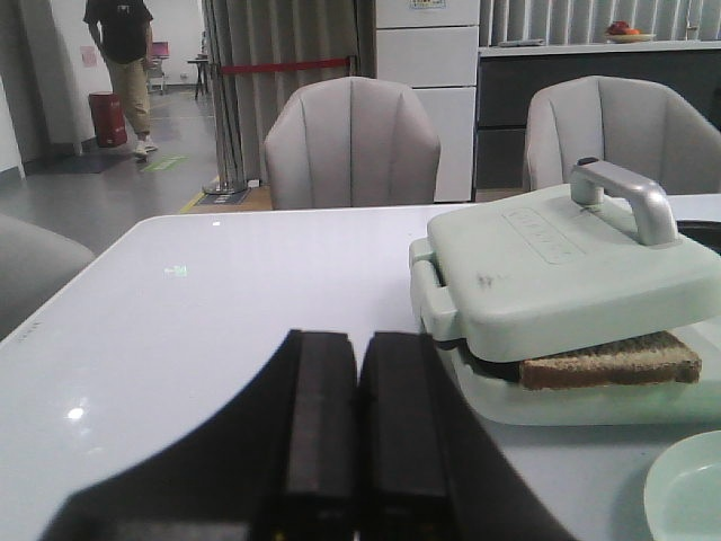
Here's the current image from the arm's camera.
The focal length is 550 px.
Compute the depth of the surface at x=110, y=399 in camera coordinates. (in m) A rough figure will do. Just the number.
0.45
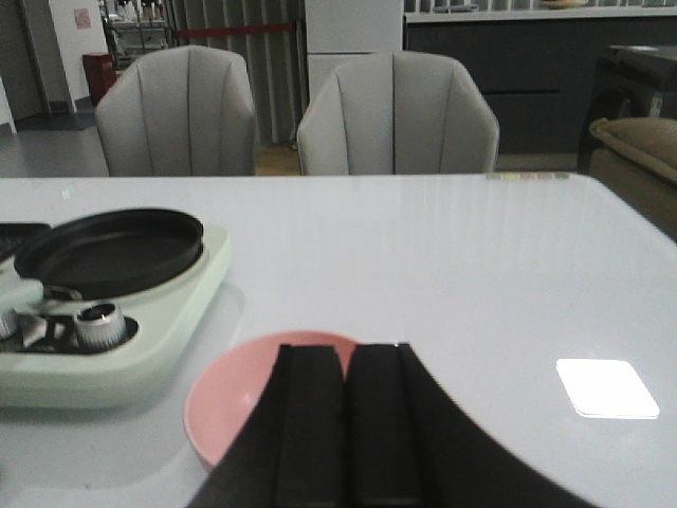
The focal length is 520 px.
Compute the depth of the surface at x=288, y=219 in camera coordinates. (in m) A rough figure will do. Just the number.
0.76
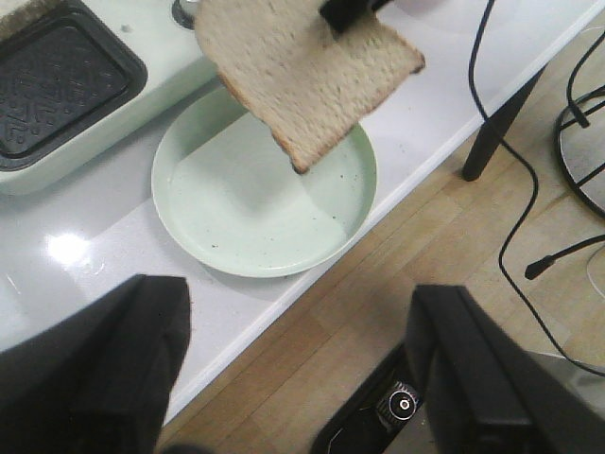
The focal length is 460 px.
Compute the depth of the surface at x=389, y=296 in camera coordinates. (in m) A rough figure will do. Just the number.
1.14
